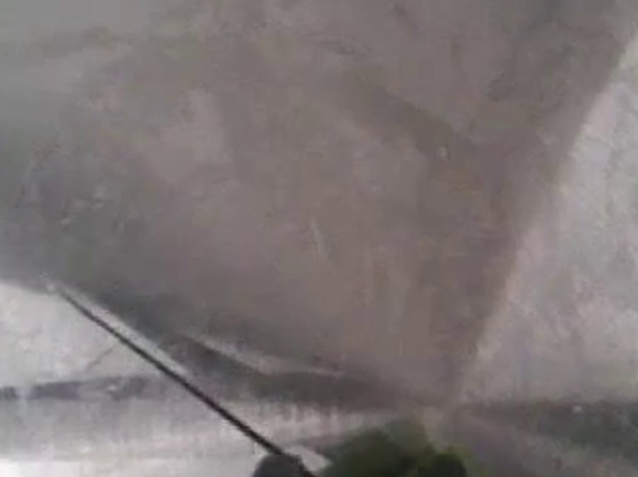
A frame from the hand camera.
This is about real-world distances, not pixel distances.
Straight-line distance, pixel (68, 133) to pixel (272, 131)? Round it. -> roughly 3 cm
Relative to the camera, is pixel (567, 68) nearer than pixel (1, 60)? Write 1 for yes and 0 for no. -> 0
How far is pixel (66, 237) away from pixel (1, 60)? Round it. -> roughly 3 cm
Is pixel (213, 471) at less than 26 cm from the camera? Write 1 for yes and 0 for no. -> 1
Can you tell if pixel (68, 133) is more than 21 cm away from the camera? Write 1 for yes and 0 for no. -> 0
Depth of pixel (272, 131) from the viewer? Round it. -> roughly 17 cm
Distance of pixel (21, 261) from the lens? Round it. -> roughly 16 cm
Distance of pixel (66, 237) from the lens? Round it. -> roughly 16 cm
